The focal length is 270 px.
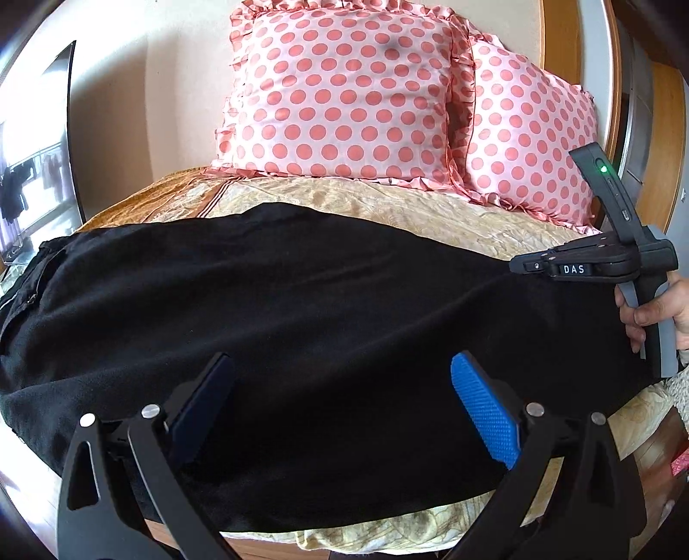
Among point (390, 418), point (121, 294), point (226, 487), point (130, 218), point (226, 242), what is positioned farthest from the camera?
point (130, 218)

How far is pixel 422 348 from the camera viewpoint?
0.145 meters

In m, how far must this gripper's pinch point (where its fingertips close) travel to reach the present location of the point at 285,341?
0.038

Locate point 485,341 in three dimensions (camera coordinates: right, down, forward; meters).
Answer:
(0.095, 0.040, 0.157)

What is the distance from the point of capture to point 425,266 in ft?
0.721

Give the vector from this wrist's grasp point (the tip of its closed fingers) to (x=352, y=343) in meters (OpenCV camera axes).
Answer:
(0.005, 0.001, 0.023)

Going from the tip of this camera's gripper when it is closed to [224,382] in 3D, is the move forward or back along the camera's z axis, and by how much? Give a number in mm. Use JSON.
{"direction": "back", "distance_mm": 30}

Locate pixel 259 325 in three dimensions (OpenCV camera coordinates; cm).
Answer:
(-5.2, 2.6, 15.6)

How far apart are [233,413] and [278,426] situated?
0.073 feet

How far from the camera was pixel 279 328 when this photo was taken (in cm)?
15.6

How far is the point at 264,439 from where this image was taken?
0.325 feet

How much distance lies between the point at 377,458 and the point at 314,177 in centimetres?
46.0

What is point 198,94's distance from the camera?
1.484ft

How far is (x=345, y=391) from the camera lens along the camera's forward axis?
12.3 cm

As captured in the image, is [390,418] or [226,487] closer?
[226,487]

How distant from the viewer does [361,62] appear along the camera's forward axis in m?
0.362

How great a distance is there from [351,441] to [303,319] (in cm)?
8.3

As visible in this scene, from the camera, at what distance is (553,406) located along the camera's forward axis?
11.0 cm

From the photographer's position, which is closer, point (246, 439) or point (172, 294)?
point (246, 439)

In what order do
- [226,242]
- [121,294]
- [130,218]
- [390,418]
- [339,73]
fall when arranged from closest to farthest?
[390,418] < [121,294] < [226,242] < [130,218] < [339,73]

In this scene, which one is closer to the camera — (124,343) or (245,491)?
(245,491)

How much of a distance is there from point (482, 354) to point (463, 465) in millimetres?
75

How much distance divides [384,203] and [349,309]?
9.28 inches

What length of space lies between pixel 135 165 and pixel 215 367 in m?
0.801

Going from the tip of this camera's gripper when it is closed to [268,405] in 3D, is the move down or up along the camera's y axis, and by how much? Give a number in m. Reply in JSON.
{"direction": "down", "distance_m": 0.023}

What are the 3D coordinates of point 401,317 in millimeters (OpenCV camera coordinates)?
(38, 24, 173)

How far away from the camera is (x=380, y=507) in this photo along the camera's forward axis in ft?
0.262
